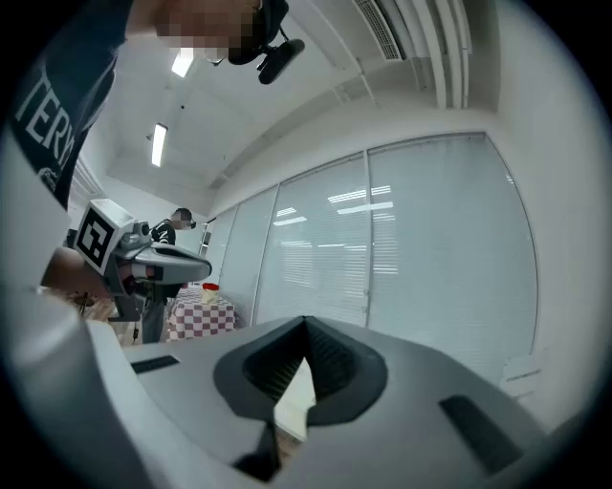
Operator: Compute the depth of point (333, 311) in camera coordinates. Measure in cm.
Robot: 91.0 centimeters
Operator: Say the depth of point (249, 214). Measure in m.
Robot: 1.997 meters
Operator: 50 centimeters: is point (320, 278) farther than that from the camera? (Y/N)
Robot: Y
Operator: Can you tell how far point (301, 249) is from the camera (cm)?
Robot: 122.7 centimeters
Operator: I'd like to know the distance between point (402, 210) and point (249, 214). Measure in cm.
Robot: 187.7 centimeters
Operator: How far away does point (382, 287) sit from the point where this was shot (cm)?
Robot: 78.7 centimeters
